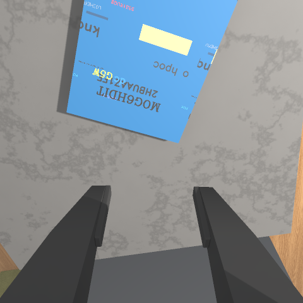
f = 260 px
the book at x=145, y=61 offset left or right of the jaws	left: 0.7 centimeters
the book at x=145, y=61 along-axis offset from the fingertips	21.5 centimeters
